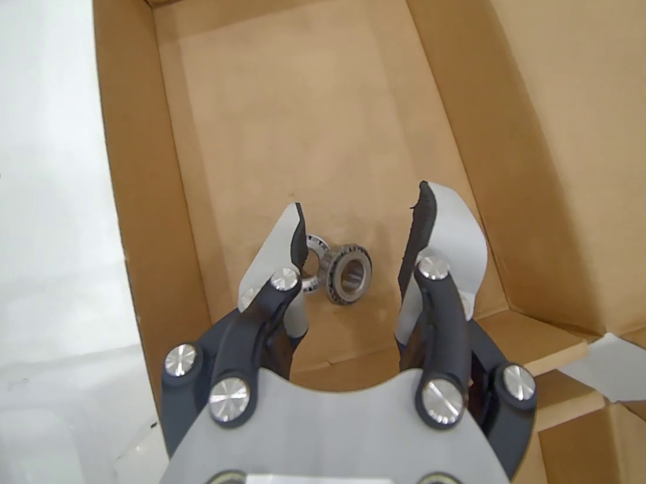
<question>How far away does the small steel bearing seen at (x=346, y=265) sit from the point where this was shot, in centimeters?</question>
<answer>Its depth is about 17 centimeters.</answer>
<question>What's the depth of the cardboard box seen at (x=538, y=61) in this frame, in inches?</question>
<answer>The cardboard box seen at (x=538, y=61) sits about 5 inches away.</answer>
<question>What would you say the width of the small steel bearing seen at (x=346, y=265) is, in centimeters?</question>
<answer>Somewhere near 3 centimeters.</answer>
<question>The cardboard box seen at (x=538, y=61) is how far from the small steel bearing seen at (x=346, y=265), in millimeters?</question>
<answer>Roughly 152 millimeters in a straight line.</answer>
